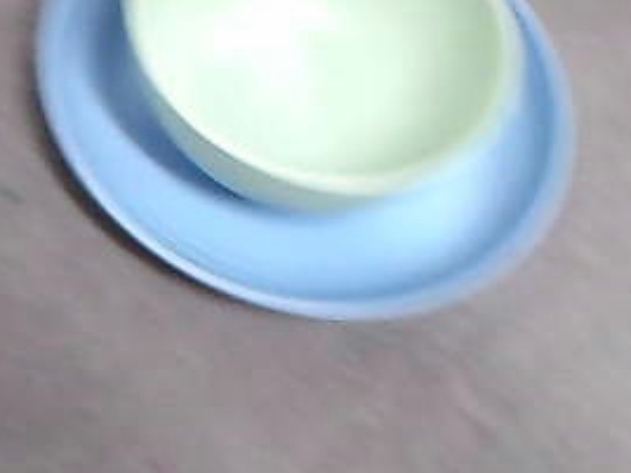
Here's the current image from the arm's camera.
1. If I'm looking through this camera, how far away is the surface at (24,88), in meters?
0.394
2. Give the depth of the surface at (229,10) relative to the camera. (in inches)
16.9
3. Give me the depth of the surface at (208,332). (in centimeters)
36.5
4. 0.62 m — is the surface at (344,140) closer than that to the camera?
yes
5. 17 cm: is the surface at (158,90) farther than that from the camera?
yes
